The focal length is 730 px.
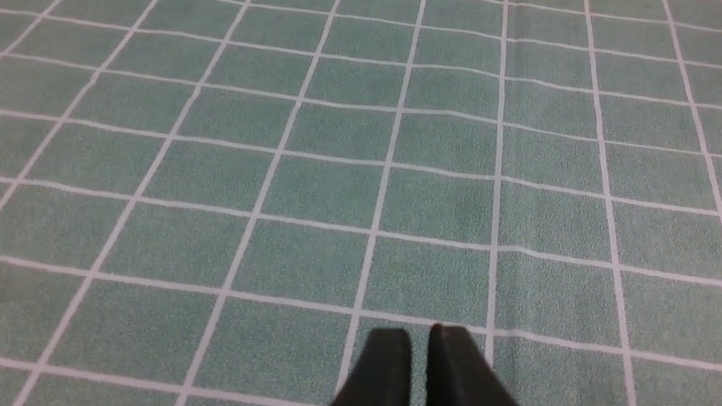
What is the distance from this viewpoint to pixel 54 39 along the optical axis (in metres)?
0.376

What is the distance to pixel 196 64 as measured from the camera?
1.209 feet

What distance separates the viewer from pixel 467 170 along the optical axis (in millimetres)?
323

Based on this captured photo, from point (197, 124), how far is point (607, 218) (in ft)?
0.609

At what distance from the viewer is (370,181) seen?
0.315 meters

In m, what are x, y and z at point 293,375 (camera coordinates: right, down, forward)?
(-0.022, 0.058, 0.247)

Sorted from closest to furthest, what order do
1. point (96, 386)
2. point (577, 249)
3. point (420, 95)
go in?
1. point (96, 386)
2. point (577, 249)
3. point (420, 95)

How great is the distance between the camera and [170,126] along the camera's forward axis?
335mm

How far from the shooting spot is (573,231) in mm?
300

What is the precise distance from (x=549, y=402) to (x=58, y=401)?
0.158 metres

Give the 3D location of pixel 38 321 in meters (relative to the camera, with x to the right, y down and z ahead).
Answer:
(-0.110, 0.040, 0.258)

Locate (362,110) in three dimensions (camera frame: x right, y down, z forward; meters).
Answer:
(0.001, -0.044, 0.350)

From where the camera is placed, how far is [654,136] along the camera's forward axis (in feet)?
1.139

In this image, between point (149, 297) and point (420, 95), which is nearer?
point (149, 297)

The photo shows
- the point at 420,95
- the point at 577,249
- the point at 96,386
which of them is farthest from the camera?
the point at 420,95

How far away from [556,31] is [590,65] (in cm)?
3.5

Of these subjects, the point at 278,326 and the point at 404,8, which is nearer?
the point at 278,326

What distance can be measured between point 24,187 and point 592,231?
23.1 centimetres

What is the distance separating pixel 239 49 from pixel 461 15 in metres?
0.128

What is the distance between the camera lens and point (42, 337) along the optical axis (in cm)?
25.4

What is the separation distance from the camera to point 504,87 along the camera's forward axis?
0.369 metres

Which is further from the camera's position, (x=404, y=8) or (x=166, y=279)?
(x=404, y=8)

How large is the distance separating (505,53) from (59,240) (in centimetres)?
23.9
